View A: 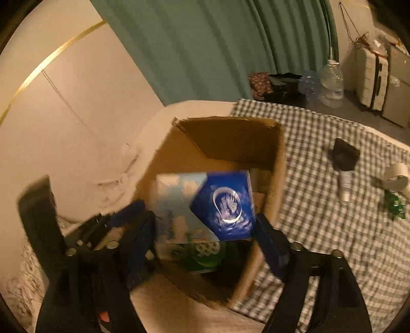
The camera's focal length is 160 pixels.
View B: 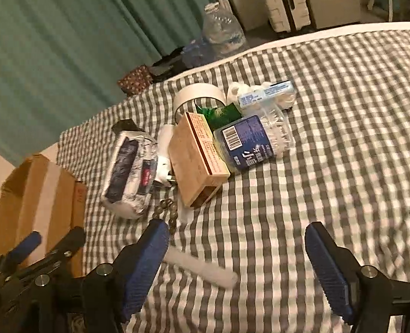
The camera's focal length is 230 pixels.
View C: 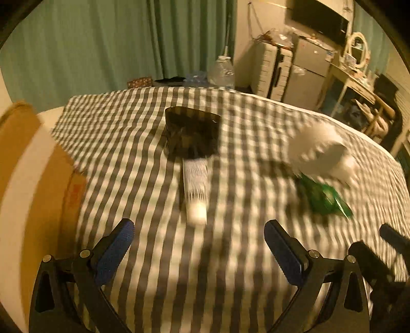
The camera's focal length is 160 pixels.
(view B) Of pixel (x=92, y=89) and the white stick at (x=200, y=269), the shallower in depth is the white stick at (x=200, y=269).
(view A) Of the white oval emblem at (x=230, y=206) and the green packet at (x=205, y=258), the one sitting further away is the green packet.
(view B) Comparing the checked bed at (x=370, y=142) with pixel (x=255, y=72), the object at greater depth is pixel (x=255, y=72).
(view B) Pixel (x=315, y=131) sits 0.28 metres from the camera.
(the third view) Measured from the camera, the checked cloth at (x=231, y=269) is 0.13 metres away.
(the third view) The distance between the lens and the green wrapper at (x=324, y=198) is 0.13 metres.
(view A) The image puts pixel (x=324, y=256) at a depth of 0.06 metres.
